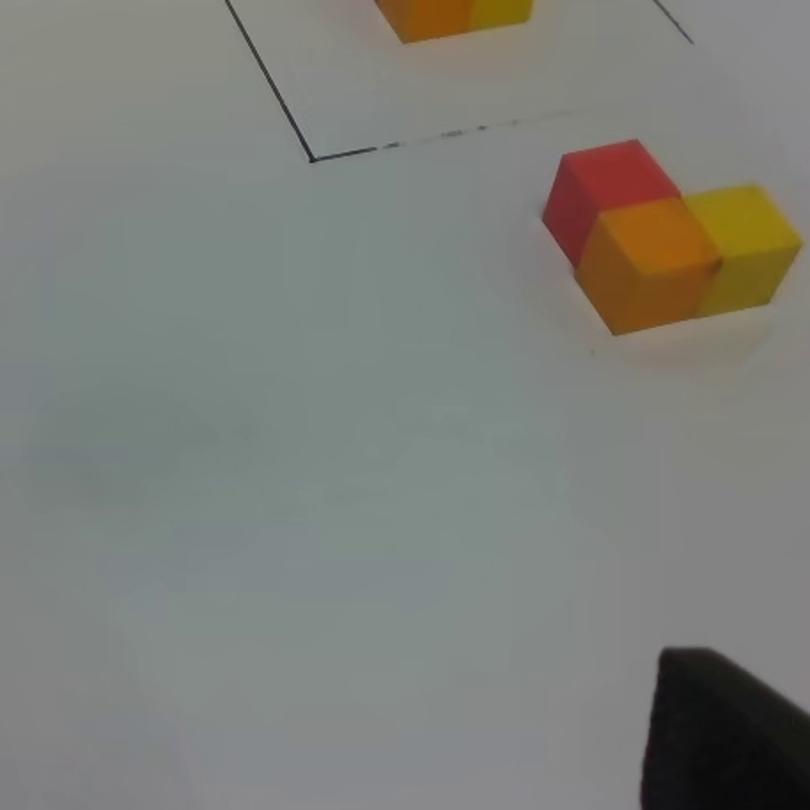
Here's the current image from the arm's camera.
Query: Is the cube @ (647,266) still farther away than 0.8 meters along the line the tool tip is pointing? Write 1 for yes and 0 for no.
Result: 0
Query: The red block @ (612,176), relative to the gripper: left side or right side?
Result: Right for the red block @ (612,176).
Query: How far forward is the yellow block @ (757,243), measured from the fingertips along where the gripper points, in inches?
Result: Still 13.4 inches.
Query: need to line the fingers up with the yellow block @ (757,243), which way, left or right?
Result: The yellow block @ (757,243)? right.
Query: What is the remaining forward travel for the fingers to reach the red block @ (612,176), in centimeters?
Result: Around 38.1 centimeters forward.
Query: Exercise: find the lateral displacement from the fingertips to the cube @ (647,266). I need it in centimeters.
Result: Just about 14.4 centimeters to the right.
